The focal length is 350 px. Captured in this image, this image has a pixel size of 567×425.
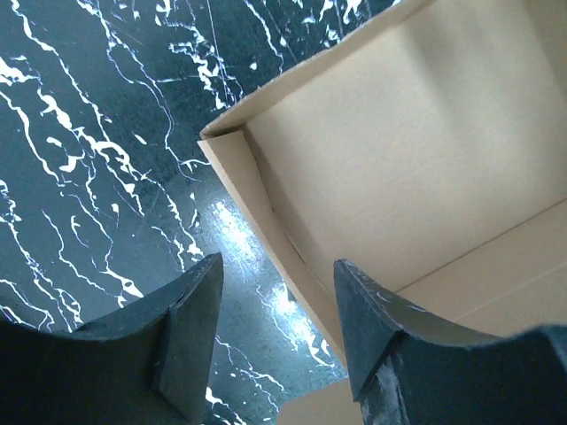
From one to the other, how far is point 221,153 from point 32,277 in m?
0.215

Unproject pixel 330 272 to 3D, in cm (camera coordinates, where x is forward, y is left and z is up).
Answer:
(28.1, -3.7, -4.6)

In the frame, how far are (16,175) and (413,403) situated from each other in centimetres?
32.4

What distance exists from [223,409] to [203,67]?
0.960 feet

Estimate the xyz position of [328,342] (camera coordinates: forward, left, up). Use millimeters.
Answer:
(227, -29, -83)

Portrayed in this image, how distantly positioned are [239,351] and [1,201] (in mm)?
232

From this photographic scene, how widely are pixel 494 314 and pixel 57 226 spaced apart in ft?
1.073

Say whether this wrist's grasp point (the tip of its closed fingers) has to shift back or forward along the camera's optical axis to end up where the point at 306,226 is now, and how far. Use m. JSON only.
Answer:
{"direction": "forward", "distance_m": 0.124}

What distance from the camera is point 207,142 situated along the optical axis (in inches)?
7.82

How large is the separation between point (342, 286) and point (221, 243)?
0.547 feet

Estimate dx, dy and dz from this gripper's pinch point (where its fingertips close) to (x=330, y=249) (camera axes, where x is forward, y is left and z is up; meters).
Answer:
(0.128, -0.039, -0.008)

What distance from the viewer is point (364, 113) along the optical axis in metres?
0.254

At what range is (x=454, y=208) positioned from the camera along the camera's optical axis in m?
0.267

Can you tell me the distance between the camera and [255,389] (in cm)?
30.8

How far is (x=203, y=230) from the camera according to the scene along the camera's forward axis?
10.94 inches

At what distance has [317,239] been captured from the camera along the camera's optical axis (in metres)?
0.276

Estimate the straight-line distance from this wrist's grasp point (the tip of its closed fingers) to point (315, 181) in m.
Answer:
0.127

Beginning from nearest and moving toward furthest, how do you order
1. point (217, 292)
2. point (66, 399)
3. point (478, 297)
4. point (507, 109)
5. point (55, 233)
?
point (66, 399) < point (217, 292) < point (478, 297) < point (507, 109) < point (55, 233)

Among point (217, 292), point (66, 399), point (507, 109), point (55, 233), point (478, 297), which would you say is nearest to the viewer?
point (66, 399)

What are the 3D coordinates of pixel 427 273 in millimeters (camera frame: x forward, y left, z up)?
(279, -116, -47)

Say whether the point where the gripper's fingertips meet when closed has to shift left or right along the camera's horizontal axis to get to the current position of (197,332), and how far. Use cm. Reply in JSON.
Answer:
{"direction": "left", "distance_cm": 2.5}

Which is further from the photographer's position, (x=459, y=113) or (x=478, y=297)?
(x=459, y=113)

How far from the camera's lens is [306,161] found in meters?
0.262

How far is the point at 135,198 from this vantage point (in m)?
0.274

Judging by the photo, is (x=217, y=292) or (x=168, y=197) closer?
(x=217, y=292)

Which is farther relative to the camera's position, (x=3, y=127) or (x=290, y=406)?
(x=3, y=127)

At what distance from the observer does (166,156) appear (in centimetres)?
26.6
